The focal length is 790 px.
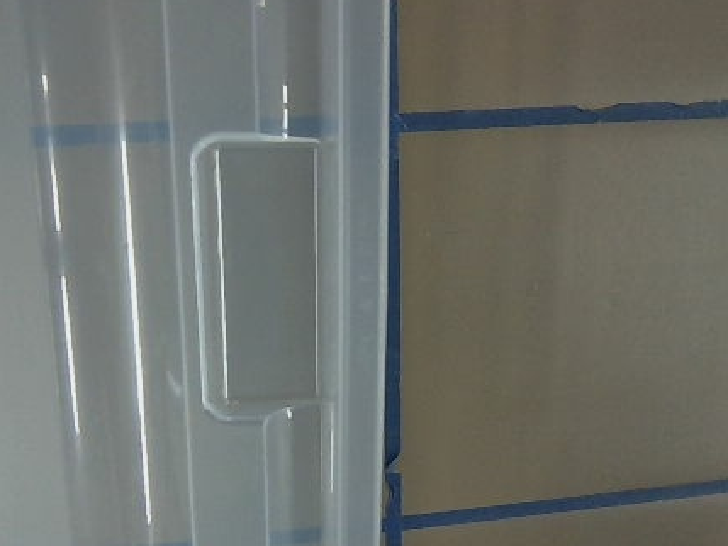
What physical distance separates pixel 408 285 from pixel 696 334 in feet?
0.598

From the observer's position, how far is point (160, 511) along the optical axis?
44.9 centimetres

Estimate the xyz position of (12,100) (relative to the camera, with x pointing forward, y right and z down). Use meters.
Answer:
(0.381, -0.170, -0.083)

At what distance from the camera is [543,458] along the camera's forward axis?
482mm

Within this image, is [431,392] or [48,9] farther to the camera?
[431,392]

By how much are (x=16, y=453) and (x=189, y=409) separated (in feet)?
0.314

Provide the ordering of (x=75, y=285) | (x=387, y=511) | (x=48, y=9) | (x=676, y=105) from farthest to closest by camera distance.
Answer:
(x=387, y=511)
(x=676, y=105)
(x=75, y=285)
(x=48, y=9)

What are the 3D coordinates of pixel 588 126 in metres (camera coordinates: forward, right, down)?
(0.433, 0.122, -0.080)

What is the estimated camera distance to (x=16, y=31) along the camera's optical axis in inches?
14.71

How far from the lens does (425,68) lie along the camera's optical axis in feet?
1.347

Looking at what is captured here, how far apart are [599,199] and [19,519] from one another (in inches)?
14.60

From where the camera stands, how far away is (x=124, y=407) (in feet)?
1.409

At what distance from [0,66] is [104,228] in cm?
9.0

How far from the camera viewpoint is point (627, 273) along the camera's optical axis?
18.09 inches

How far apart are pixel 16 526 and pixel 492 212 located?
1.045 feet

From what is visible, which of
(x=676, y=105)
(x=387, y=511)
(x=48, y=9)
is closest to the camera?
(x=48, y=9)

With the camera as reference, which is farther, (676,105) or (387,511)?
(387,511)

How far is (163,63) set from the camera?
389 millimetres

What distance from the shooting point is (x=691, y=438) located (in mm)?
496

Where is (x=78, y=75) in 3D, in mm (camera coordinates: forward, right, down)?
(383, -138, -96)

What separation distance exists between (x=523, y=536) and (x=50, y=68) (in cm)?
38.2

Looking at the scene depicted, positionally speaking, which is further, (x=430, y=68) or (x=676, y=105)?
(x=676, y=105)

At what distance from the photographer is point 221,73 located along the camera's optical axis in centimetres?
39.4
